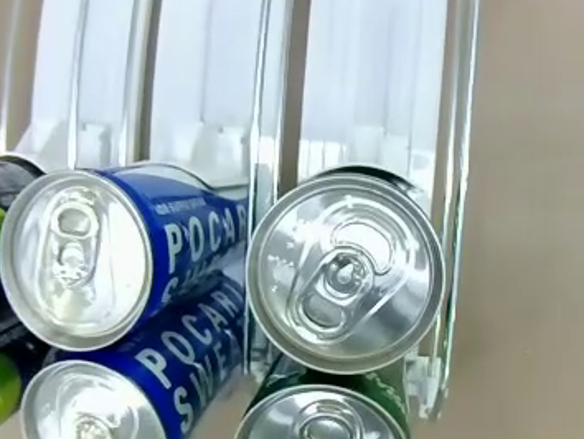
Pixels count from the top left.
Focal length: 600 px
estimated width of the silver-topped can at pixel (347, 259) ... 51 mm.
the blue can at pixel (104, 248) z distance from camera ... 153 mm.
